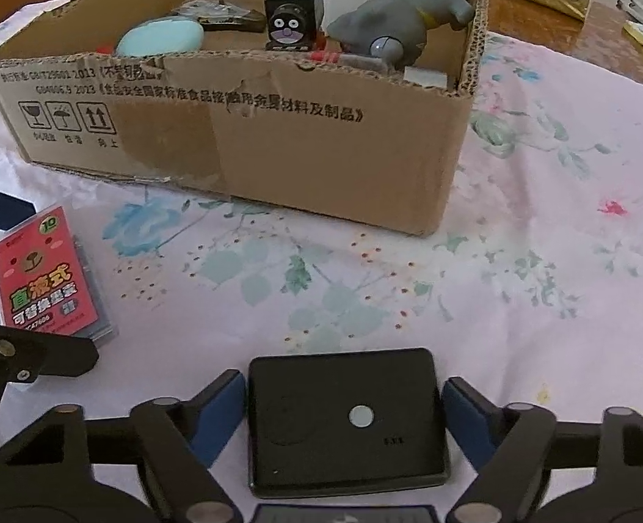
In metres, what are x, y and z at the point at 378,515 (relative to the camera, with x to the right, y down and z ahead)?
(0.008, 0.035, 0.055)

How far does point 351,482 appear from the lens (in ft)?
0.394

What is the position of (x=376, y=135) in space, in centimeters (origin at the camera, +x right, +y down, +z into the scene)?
(1.9, -4.5, 15.7)

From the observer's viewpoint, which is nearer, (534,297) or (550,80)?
(534,297)

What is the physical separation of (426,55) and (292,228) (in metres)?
0.165

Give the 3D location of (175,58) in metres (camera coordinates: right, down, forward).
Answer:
(-0.055, -0.076, 0.152)

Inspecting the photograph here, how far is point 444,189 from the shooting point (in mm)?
169

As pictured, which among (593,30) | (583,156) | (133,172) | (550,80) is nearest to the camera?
(133,172)

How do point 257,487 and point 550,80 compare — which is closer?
point 257,487

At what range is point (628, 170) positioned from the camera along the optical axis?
233 millimetres

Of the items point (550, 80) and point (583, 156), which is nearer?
point (583, 156)

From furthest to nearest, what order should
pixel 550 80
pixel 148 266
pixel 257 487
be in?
pixel 550 80, pixel 148 266, pixel 257 487

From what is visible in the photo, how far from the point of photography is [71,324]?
0.164 metres

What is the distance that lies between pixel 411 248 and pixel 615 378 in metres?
0.106

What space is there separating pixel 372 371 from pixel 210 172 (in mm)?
115

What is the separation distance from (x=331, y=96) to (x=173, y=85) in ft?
0.211

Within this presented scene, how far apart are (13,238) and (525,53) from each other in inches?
14.70

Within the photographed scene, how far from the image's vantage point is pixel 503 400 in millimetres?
155

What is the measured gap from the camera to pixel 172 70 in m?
0.157

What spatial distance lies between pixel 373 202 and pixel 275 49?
11.0 centimetres

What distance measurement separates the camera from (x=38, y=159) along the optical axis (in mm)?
230

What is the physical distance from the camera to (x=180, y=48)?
246mm

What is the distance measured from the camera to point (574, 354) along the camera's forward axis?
16.4 cm
